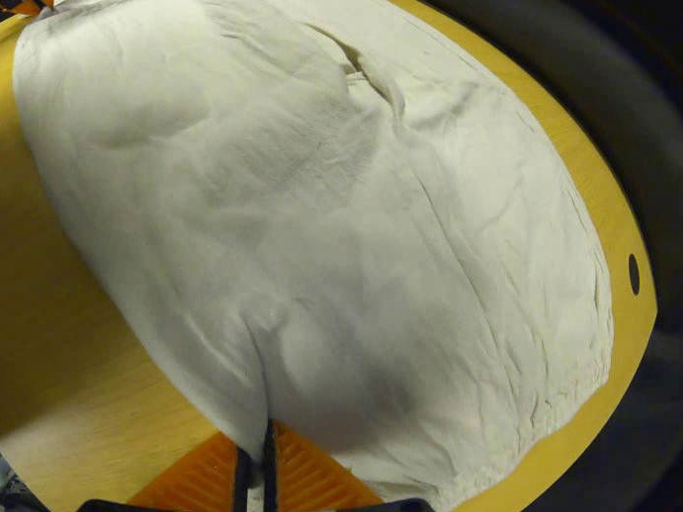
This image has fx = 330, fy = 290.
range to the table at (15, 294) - 90 millimetres.
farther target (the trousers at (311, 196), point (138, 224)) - The trousers at (311, 196).
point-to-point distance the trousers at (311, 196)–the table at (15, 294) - 157 millimetres.
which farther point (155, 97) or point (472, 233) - Point (472, 233).
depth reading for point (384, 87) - 173 millimetres.
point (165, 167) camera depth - 123 millimetres.
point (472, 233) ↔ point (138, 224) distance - 170 millimetres.
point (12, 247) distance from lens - 92 millimetres.
